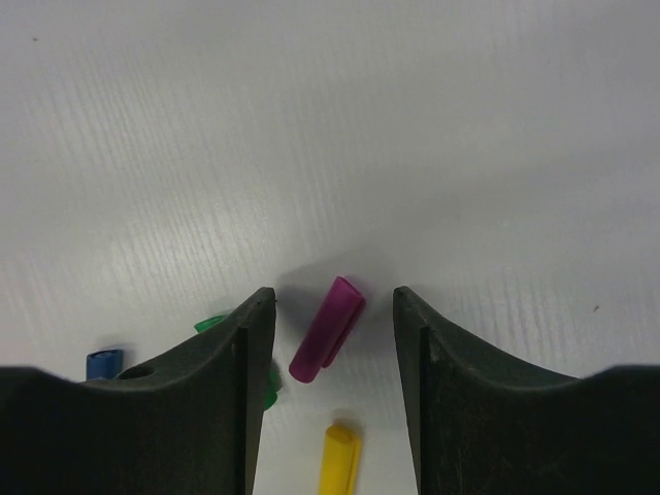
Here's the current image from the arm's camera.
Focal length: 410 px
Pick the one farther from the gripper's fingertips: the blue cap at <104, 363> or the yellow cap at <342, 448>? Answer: The blue cap
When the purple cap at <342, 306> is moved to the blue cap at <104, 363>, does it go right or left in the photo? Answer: Left
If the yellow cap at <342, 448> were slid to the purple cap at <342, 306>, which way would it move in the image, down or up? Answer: Up
